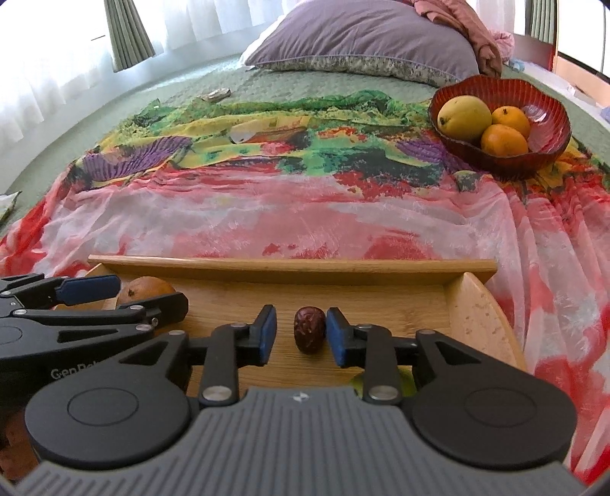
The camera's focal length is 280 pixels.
| z offset the point at <180, 116> from the point at <159, 198> (inches) | 8.5 |
| distance from the point at <180, 116> to the point at <404, 307> (inches) | 22.7 |
| the point at <486, 173> depth (inches) | 10.8 |
| nearer to lens (the point at <404, 307> / the point at <282, 99>) | point at <404, 307> |
| depth of the point at <229, 89> (inches) | 26.5 |
| the point at <282, 99>–the point at <378, 382> distance (inches) | 22.9 |
| depth at the point at <378, 382> (inches) | 2.4 |
